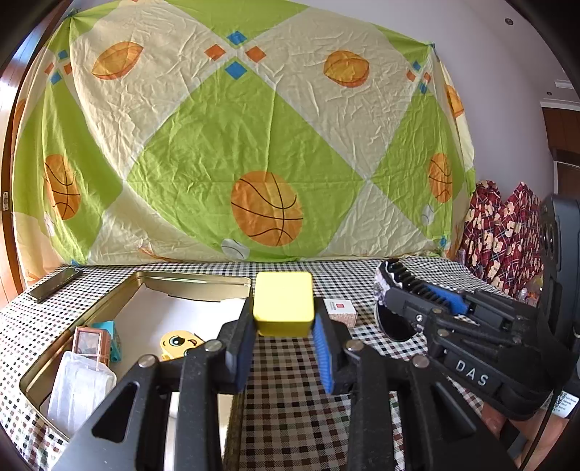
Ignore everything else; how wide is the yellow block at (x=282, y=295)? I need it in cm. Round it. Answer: ~3 centimeters
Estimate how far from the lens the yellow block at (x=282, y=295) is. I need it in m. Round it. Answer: ~0.11 meters
